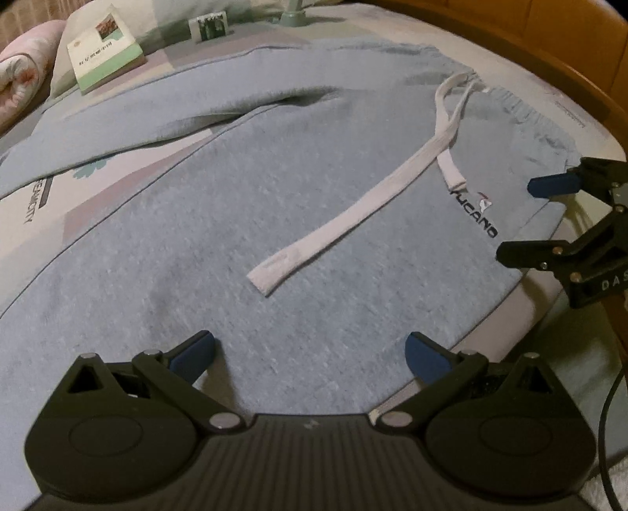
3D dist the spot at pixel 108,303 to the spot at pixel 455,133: 318 millimetres
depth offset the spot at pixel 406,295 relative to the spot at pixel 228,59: -205 millimetres
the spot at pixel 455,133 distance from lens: 233 millimetres
